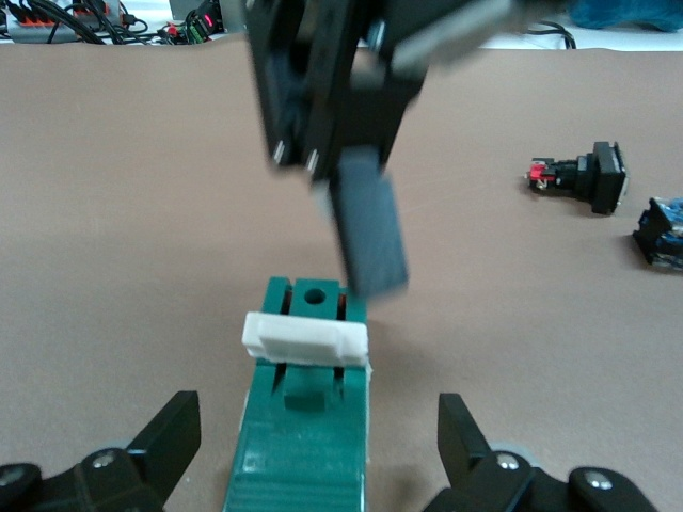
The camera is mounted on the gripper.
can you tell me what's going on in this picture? a black robot arm reaches down near a green part with a white piece across it on a brown work surface, with black gripper fingers at the bottom and two small black components off to the right.
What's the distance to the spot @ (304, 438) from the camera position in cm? 13.9 centimetres
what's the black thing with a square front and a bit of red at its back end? looks like a push-button switch
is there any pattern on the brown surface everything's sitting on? no, it's a plain brown without any obvious pattern.
